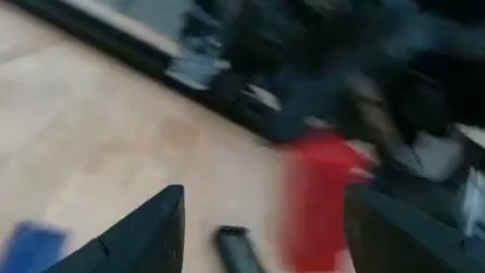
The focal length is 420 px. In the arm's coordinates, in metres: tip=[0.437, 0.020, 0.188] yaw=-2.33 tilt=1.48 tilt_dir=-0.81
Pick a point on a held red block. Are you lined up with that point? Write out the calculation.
Held red block: at (320, 205)
Where the gripper would land if lowered straight down: below the picture
Gap right in the picture ≈ 0.048 m
Gap up in the picture ≈ 0.055 m
Picture right, in the arm's axes = (cos(yaw), sin(yaw)) = (cos(-2.33), sin(-2.33)) = (-0.688, -0.725)
Picture up, in the arm's axes = (-sin(yaw), cos(yaw)) = (0.725, -0.688)
Move = gap right × picture right + gap up × picture up = 0.048 × (-0.688, -0.725) + 0.055 × (0.725, -0.688) = (0.007, -0.073) m
New position = tip + move = (0.437, 0.020) + (0.007, -0.073) = (0.444, -0.053) m
Length of the move = √(0.007² + (-0.073)²) = 0.073 m
Lined up (within 0.02 m)? 0.073 ≥ 0.02, so no
